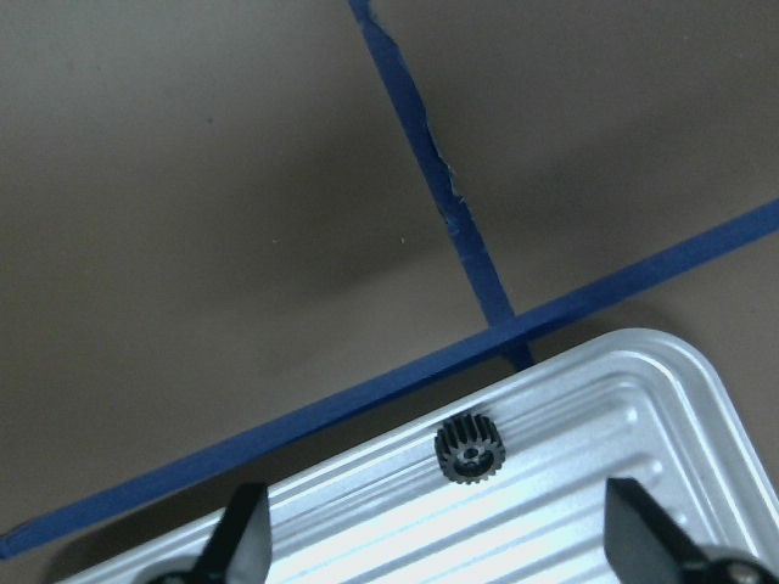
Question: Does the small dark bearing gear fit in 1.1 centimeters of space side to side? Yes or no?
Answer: No.

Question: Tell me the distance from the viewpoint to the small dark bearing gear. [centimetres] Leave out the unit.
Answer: 18.4

